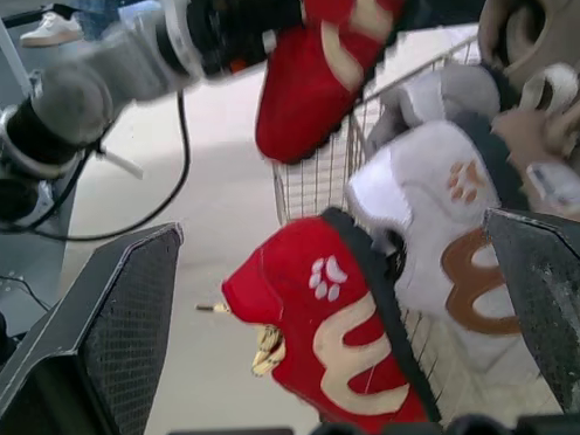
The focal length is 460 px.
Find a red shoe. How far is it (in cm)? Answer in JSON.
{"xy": [333, 345], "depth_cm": 19.9}
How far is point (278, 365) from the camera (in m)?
0.209
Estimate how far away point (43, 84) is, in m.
0.332
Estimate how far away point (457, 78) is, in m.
0.240
